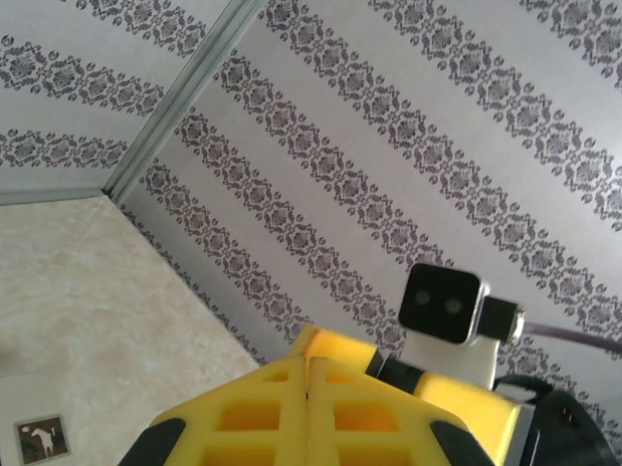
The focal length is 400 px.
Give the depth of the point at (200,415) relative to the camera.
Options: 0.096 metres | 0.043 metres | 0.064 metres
0.064 metres
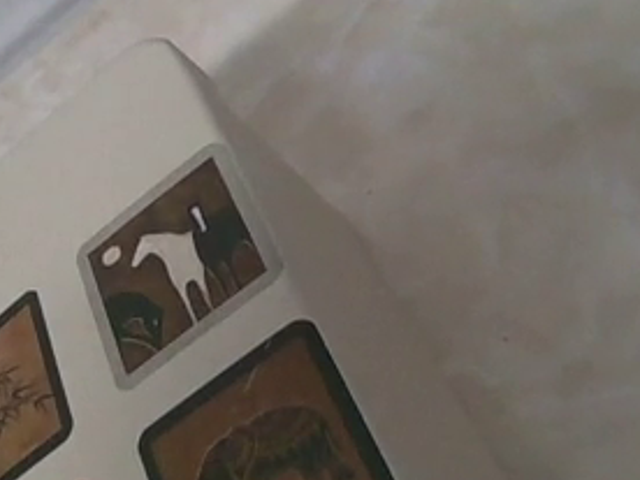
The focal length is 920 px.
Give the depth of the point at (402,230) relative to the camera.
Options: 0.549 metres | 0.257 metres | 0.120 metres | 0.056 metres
0.257 metres
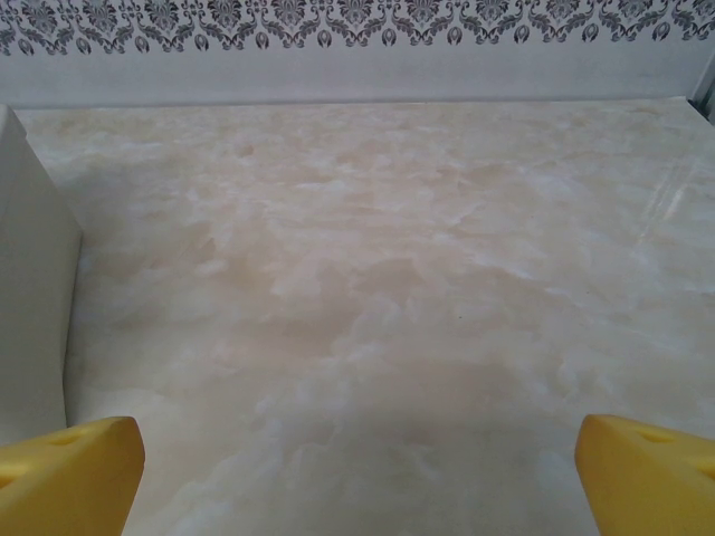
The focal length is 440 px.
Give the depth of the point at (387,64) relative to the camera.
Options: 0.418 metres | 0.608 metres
0.418 metres
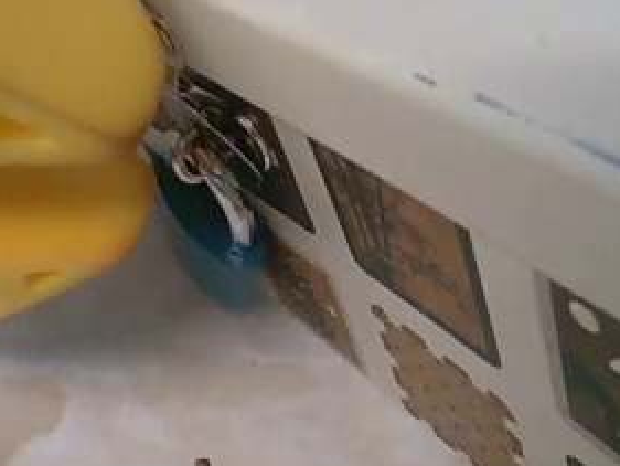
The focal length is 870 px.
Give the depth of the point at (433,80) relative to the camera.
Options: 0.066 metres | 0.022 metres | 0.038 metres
0.066 metres
